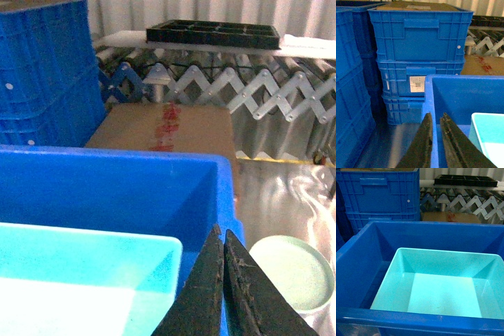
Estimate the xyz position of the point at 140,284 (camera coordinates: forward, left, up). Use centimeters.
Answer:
(38.2, 3.7, -15.9)

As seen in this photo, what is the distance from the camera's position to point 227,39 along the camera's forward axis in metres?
1.00

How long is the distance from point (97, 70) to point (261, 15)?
3.244 ft

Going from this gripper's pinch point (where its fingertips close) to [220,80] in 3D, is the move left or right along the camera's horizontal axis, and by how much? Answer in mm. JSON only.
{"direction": "right", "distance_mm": 161}

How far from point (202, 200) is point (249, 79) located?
69.9 centimetres

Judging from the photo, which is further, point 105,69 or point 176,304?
point 105,69

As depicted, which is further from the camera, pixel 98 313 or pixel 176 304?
pixel 98 313

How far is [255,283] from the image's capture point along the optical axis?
0.230ft

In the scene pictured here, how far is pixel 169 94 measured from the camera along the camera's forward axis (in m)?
0.99

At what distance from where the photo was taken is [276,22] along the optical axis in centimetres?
135.2

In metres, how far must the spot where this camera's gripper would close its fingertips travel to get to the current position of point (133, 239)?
0.25

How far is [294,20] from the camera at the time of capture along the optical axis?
1.37m

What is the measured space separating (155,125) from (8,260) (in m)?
0.55

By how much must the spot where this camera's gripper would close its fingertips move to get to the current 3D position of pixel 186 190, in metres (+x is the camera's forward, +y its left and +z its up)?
(0.280, -0.007, -0.005)

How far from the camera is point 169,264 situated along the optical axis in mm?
347

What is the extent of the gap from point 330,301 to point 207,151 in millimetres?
451

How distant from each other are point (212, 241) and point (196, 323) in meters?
0.03

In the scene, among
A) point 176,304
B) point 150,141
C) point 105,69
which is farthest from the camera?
point 105,69

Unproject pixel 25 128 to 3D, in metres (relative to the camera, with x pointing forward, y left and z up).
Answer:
(0.538, 0.260, 0.071)

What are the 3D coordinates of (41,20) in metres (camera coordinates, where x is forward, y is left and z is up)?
(0.532, 0.227, 0.268)

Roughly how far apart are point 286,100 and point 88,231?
2.709 ft

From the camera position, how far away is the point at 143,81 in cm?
96.8

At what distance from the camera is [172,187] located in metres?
0.38

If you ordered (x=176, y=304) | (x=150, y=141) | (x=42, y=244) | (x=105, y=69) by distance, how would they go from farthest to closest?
(x=105, y=69), (x=150, y=141), (x=42, y=244), (x=176, y=304)

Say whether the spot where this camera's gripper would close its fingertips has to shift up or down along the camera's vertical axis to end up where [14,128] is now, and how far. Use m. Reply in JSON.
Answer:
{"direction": "up", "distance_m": 0.095}

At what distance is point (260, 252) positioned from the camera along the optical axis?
0.68 m

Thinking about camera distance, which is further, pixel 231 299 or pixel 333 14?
pixel 333 14
